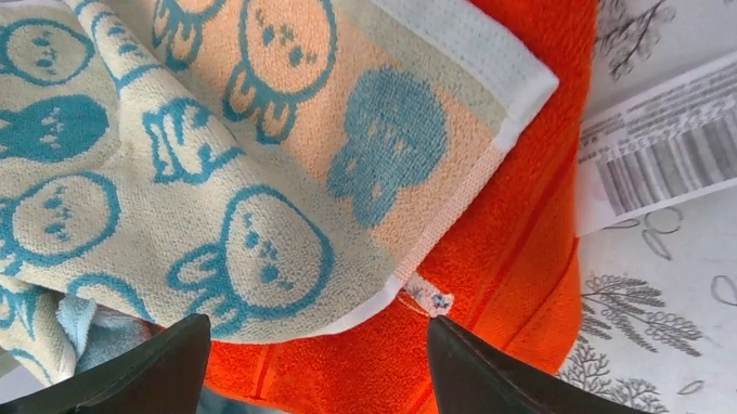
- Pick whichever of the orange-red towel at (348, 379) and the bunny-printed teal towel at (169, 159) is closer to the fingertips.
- the orange-red towel
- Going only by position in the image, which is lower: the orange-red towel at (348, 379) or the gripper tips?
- the orange-red towel at (348, 379)
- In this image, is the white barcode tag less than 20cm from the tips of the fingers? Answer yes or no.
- yes
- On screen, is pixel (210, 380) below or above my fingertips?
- below
